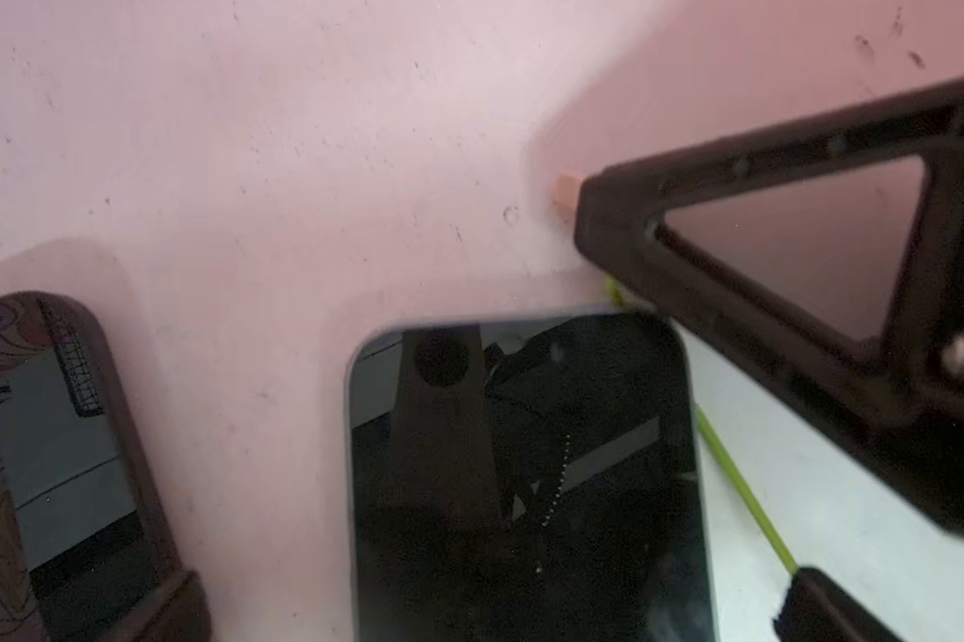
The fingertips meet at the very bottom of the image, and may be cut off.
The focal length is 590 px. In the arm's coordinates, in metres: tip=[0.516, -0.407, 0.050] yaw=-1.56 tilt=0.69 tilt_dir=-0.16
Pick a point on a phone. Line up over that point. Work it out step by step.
Phone: at (530, 560)
Where the gripper would land: (475, 567)
Offset right in the picture ≈ 0.012 m
Offset up in the picture ≈ 0.001 m
Picture right, in the arm's axes = (cos(yaw), sin(yaw)) = (cos(-1.56), sin(-1.56)) = (0.011, -1.000)
Picture up, in the arm's axes = (-sin(yaw), cos(yaw)) = (1.000, 0.011)
Move = offset right · picture right + offset up · picture up = 0.012 · (0.011, -1.000) + 0.001 · (1.000, 0.011) = (0.001, -0.012) m
Target = tip + move = (0.516, -0.407) + (0.001, -0.012) = (0.517, -0.419) m
Distance to move = √(0.001² + (-0.012)²) = 0.012 m
Lined up to begin with (within 0.02 m)? 0.012 < 0.02, so yes
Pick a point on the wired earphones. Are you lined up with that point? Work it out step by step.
Wired earphones: at (747, 485)
Where the gripper would land: (475, 567)
Offset right in the picture ≈ 0.061 m
Offset up in the picture ≈ 0.014 m
Picture right, in the arm's axes = (cos(yaw), sin(yaw)) = (cos(-1.56), sin(-1.56)) = (0.011, -1.000)
Picture up, in the arm's axes = (-sin(yaw), cos(yaw)) = (1.000, 0.011)
Move = offset right · picture right + offset up · picture up = 0.061 · (0.011, -1.000) + 0.014 · (1.000, 0.011) = (0.015, -0.061) m
Target = tip + move = (0.516, -0.407) + (0.015, -0.061) = (0.531, -0.468) m
Distance to move = √(0.015² + (-0.061)²) = 0.063 m
Lined up (within 0.02 m)? 0.063 ≥ 0.02, so no
